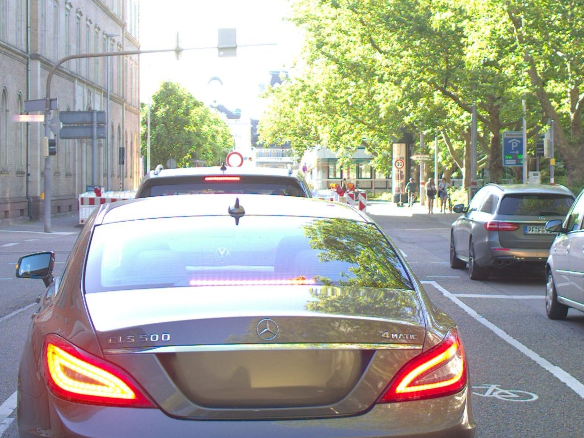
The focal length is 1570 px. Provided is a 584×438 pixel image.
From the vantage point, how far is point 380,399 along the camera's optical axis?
575 cm

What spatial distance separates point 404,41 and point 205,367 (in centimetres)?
6295

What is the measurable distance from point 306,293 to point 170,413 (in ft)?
2.67

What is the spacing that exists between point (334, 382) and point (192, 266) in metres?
1.03

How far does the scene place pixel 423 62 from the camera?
7085 centimetres

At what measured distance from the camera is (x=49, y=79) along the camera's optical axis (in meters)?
56.7

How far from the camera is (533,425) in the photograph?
390 inches

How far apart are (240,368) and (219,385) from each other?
0.10m

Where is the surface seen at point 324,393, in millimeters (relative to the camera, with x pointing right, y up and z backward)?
(117, -630, -5711)

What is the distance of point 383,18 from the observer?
7124cm

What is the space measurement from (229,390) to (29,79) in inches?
1939

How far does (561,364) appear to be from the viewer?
1310cm

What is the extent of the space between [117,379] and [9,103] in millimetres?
45527

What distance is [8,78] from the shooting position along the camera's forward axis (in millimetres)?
50114

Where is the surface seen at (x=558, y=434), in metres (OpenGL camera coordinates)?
(1.61, -1.29, -9.53)

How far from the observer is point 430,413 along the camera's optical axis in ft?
19.1

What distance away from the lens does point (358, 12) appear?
2872 inches

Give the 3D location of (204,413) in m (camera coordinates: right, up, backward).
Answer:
(-0.31, -0.70, -5.67)

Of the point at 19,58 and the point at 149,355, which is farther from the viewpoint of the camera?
the point at 19,58

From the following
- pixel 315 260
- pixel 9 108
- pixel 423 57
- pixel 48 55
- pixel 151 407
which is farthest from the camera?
pixel 423 57

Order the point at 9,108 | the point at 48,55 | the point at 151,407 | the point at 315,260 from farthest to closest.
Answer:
1. the point at 48,55
2. the point at 9,108
3. the point at 315,260
4. the point at 151,407

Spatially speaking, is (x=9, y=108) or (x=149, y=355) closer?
(x=149, y=355)

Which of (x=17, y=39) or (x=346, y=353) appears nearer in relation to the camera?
(x=346, y=353)
